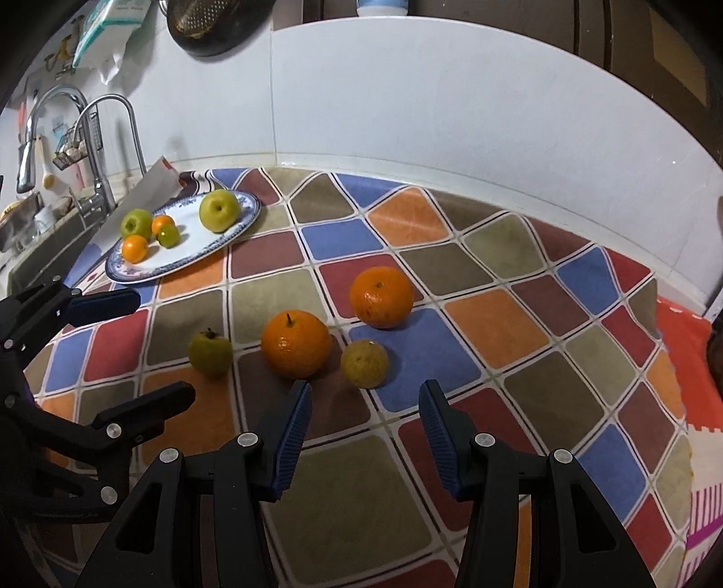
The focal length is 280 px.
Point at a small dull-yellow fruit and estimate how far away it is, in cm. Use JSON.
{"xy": [364, 364], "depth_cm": 14.9}
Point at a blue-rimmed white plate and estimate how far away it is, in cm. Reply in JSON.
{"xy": [235, 229], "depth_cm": 27.0}
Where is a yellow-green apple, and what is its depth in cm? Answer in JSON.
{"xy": [219, 211], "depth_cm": 25.9}
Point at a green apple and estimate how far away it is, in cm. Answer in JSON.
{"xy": [136, 223], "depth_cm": 24.7}
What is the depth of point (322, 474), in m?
0.12
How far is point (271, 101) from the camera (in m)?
0.28
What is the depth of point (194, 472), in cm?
6.1
